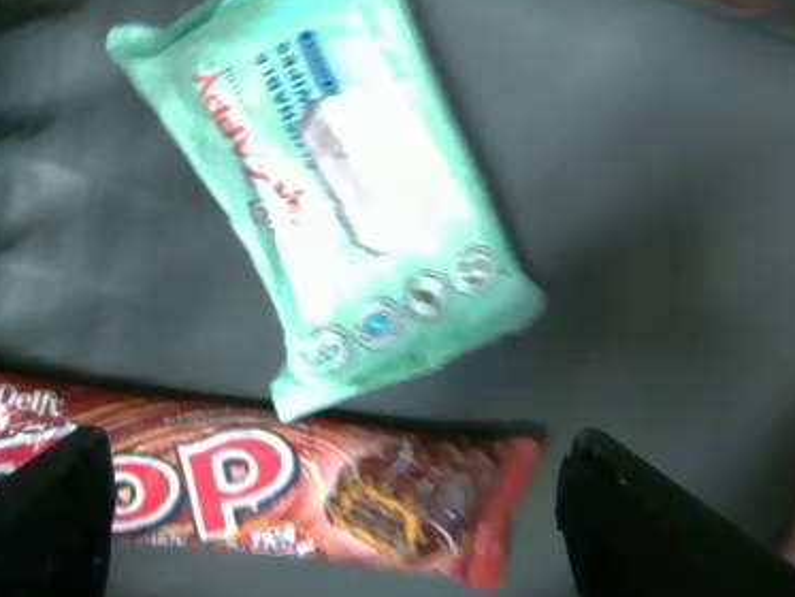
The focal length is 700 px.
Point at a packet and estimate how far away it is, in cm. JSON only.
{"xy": [288, 86], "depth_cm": 17.8}
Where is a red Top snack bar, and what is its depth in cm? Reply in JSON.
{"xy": [367, 495], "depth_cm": 20.5}
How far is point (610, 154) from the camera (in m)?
0.219
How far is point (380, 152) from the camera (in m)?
0.182
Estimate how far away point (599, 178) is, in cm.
21.9
